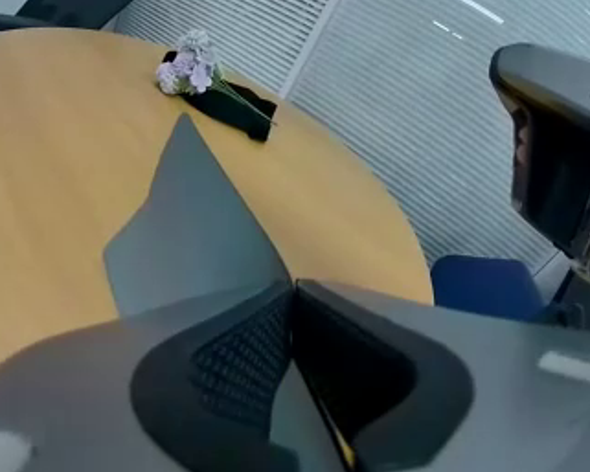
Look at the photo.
Input: the depth at point 526,199? Use a full sentence.
Output: From the viewpoint of this photo, point 526,199 is 0.151 metres away.
Input: Between point 521,191 and point 267,107, what's the distance? Use a full sentence.
Output: The Euclidean distance from point 521,191 to point 267,107 measures 0.632 metres.
Input: does point 521,191 exceed 0.12 metres in distance from the camera
Output: Yes.
